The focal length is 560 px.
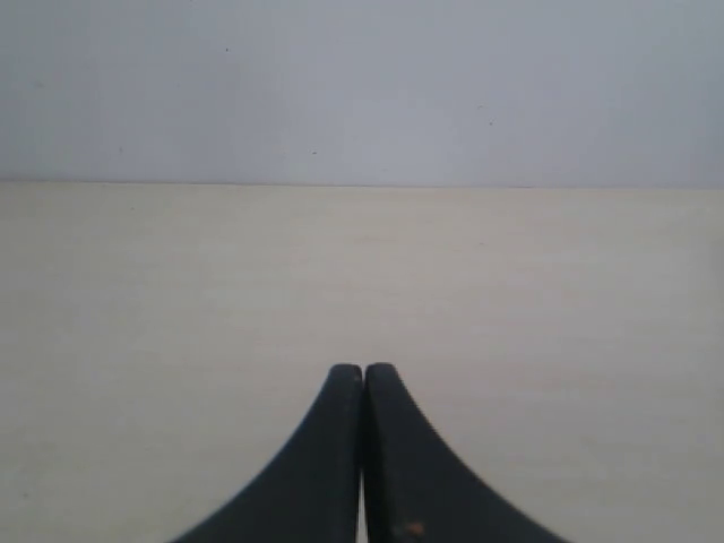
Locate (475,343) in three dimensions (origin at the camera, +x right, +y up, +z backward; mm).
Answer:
(89, -71, -431)

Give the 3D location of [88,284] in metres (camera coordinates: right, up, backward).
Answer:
(-0.249, -0.031, -0.516)

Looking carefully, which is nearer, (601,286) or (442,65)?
(601,286)

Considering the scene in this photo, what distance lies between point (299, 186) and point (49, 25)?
31.8 centimetres

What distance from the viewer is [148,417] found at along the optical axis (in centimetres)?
37.5

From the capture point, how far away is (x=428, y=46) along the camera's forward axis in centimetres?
59.6

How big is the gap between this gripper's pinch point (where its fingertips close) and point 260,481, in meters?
0.048

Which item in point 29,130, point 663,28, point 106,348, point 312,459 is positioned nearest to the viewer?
point 312,459

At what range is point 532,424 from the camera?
0.363 m

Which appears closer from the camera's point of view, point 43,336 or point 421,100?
point 43,336

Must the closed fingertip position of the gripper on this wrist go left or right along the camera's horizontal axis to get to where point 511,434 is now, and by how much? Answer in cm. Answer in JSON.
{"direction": "right", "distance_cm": 9.7}

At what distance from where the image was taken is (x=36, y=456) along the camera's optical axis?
351mm

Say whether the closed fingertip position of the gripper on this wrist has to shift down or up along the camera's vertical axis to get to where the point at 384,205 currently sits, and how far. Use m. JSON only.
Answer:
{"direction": "up", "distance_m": 0.085}

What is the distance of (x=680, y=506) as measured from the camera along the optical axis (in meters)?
0.312

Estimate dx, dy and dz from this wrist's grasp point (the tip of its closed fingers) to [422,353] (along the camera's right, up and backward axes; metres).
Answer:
(0.048, -0.046, -0.302)

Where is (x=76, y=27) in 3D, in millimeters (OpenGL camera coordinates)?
(-306, 241, -607)

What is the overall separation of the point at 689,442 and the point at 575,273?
0.192 metres

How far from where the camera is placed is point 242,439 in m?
0.355

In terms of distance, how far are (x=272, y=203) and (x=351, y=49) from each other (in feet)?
0.638

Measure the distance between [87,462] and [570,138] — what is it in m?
0.564

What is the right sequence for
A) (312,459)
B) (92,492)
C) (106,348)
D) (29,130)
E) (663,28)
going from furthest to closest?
(29,130), (663,28), (106,348), (92,492), (312,459)

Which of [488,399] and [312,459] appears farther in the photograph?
[488,399]

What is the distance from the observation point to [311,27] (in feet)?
1.955

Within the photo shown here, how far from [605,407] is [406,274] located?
205 millimetres

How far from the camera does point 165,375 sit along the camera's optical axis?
1.343 feet

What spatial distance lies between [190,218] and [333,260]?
18.8 cm

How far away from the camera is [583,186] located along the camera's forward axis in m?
0.671
